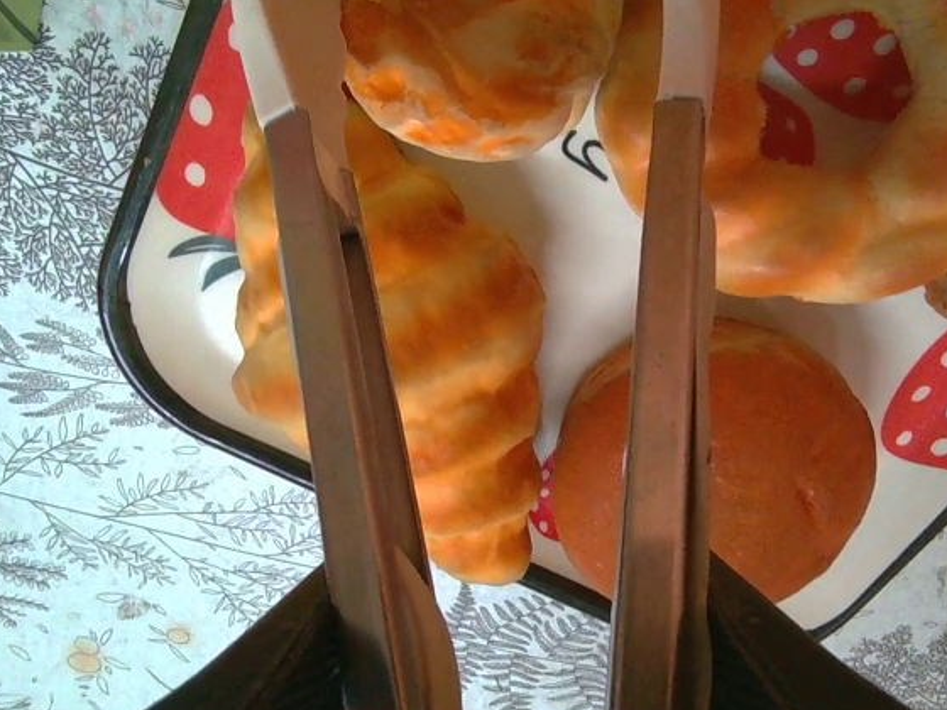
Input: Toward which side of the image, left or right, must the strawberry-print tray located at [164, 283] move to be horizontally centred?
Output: right
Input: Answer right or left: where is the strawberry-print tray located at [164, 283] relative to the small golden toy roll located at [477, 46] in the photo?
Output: left
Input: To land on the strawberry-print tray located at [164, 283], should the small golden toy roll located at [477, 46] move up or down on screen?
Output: down
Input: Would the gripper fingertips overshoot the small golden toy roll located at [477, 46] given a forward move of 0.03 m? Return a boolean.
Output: false
